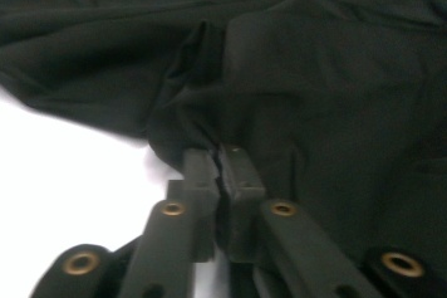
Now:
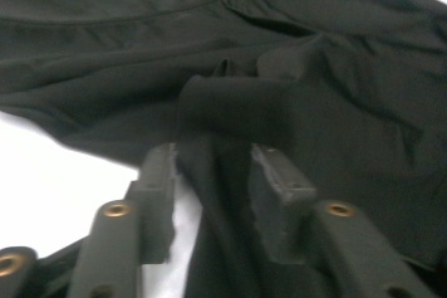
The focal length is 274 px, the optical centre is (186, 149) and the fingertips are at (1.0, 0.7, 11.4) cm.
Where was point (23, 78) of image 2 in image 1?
out of view
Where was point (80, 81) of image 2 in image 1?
[46, 39]
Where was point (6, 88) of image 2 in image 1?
out of view
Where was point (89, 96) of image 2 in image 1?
[55, 56]
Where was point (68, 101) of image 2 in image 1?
[32, 61]
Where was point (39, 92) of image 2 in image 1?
[0, 51]
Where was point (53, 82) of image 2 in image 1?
[16, 39]
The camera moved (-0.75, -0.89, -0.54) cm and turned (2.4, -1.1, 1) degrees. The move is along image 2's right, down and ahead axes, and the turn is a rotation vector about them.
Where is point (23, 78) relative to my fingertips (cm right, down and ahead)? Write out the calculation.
Match in image 1: out of view, so can't triangulate
Depth by eye ≈ 10.5 cm
Right of the camera = (x - centre x) * depth / focal length = (23 - 186) * 10.5 / 274 = -6.2 cm
Down from the camera = (y - centre y) * depth / focal length = (78 - 149) * 10.5 / 274 = -2.7 cm
From the fingertips = (right, down, depth) - fingertips = (-6.2, -2.7, 10.5) - (1.0, 0.7, 11.4) = (-7.2, -3.4, -0.9) cm
Between the fingers? no
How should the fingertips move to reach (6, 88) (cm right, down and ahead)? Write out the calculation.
Match in image 1: out of view, so can't triangulate
Depth by eye ≈ 10.2 cm
Right of the camera = (x - centre x) * depth / focal length = (6 - 186) * 10.2 / 274 = -6.7 cm
Down from the camera = (y - centre y) * depth / focal length = (88 - 149) * 10.2 / 274 = -2.3 cm
From the fingertips = (right, down, depth) - fingertips = (-6.7, -2.3, 10.2) - (1.0, 0.7, 11.4) = (-7.7, -3.0, -1.2) cm
Between the fingers? no
